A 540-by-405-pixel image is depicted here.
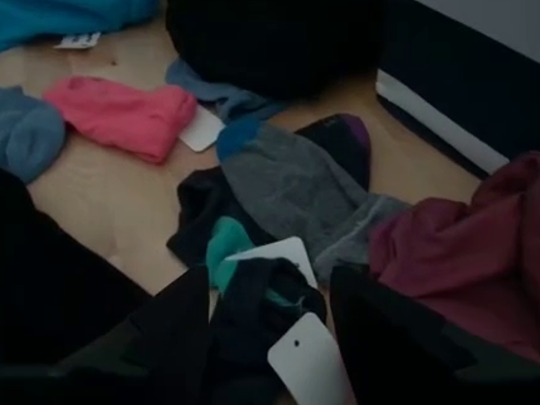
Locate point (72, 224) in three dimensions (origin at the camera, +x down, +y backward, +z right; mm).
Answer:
(15, -275, -137)

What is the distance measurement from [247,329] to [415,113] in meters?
0.210

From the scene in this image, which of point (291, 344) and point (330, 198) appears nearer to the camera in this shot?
point (291, 344)

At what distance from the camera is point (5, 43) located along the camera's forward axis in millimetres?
386

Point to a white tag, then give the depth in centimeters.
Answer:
(307, 371), 20.2 centimeters

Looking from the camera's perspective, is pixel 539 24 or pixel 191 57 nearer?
pixel 539 24

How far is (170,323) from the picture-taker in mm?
70

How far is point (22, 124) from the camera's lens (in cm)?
30.2

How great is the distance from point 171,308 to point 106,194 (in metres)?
0.237

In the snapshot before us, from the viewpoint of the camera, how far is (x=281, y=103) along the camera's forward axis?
0.340 m

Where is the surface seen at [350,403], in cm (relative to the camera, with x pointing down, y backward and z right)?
(10.4, -21.6, 4.1)

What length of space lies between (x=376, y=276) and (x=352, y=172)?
78mm

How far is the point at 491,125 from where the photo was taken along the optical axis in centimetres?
27.4

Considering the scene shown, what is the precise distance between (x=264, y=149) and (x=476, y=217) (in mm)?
136

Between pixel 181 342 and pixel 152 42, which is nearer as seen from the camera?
pixel 181 342

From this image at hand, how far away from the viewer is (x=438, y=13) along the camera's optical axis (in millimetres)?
260

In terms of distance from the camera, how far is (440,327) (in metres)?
0.074

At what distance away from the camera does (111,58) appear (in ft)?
1.247

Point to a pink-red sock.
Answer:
(125, 114)
